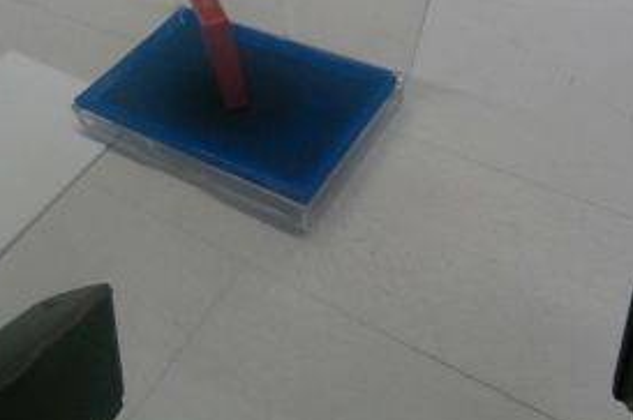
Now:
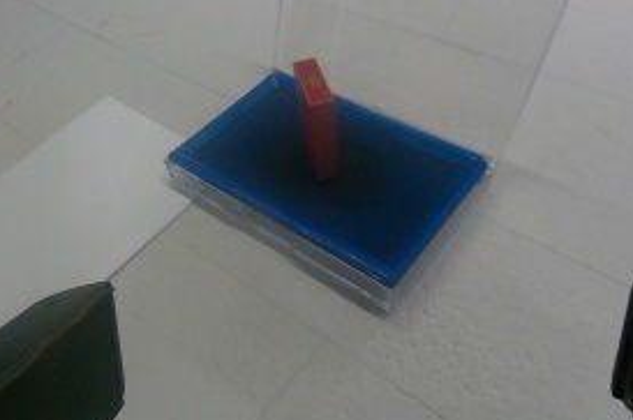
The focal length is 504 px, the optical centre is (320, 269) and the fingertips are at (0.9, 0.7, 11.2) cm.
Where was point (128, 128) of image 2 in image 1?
[34, 80]
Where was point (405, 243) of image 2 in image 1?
[317, 162]
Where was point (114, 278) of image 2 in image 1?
[30, 229]
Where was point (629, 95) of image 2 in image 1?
[536, 5]
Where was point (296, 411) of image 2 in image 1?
[221, 334]
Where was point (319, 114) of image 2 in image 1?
[216, 35]
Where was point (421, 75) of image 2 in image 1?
out of view
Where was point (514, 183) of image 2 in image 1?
[426, 98]
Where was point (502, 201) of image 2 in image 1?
[415, 116]
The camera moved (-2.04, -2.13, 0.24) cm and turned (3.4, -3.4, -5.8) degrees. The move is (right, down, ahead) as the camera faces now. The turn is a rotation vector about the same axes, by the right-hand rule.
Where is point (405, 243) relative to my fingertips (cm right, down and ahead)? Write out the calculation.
In image 1: (317, 162)
Lens distortion: small
Corrected for the turn = (317, 162) rotated by (-3.4, 3.4, 5.8) degrees = (356, 194)
Disparity in x = 356 - 405 = -49 px
Pixels from centre = 356 - 320 = 36 px
Depth = (focal length * move right - pixels from centre * move ahead) / disparity = (504 * (-2.04) - 36 * 0.24) / (-49) = (-1028.16 - 8.64) / (-49) = -1036.8 / (-49) = 21.2 cm
Right of the camera = (x - centre x) * depth / focal length = (405 - 320) * 21.2 / 504 = 3.6 cm
Down from the camera = (y - centre y) * depth / focal length = (243 - 269) * 21.2 / 504 = -1.1 cm
From the fingertips = (right, down, depth) - fingertips = (3.6, -1.1, 21.2) - (0.9, 0.7, 11.2) = (2.7, -1.8, 10.0) cm
Between the fingers? no
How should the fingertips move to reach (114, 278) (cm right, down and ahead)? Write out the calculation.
In image 1: (30, 229)
Lens distortion: small
Corrected for the turn = (30, 229) rotated by (-3.4, 3.4, 5.8) degrees = (73, 233)
Disparity in y = 233 - 278 = -45 px
Pixels from centre = 233 - 269 = -36 px
Depth = (focal length * move down - pixels from centre * move ahead) / disparity = (504 * (-2.13) - (-36) * 0.24) / (-45) = (-1073.52 - (-8.64)) / (-45) = -1064.88 / (-45) = 23.7 cm
Right of the camera = (x - centre x) * depth / focal length = (114 - 320) * 23.7 / 504 = -9.7 cm
Down from the camera = (y - centre y) * depth / focal length = (278 - 269) * 23.7 / 504 = 0.4 cm
From the fingertips = (right, down, depth) - fingertips = (-9.7, 0.4, 23.7) - (0.9, 0.7, 11.2) = (-10.6, -0.3, 12.5) cm
Between the fingers? no
